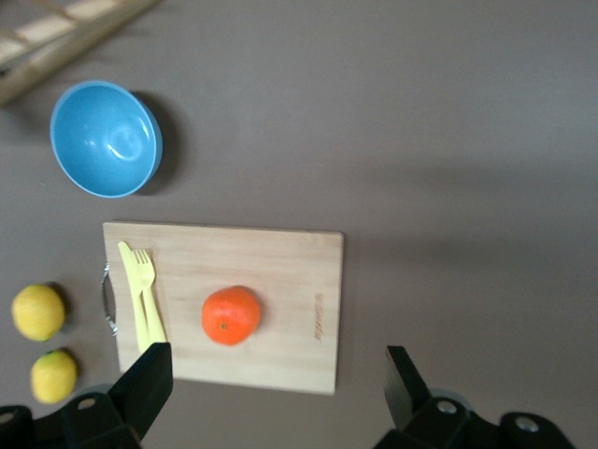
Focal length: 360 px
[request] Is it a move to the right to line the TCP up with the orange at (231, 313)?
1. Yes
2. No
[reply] 2
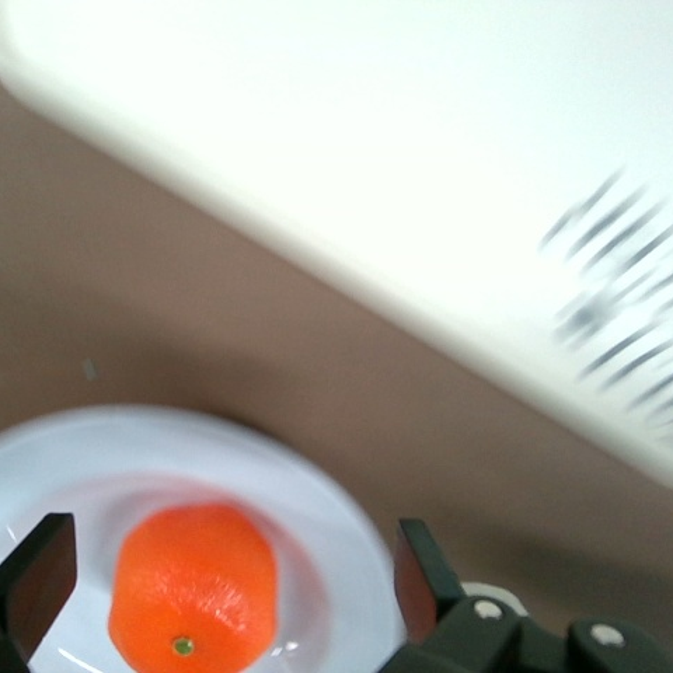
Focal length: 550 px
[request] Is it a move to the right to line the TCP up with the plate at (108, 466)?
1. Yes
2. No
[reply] 2
